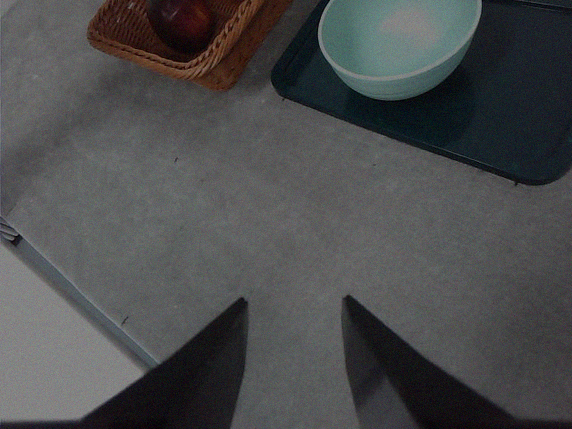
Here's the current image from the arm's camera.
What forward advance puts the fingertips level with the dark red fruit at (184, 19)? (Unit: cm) 34.7
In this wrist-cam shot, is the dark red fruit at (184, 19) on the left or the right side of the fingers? left
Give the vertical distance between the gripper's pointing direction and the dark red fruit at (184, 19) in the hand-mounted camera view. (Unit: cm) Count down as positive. -10.6
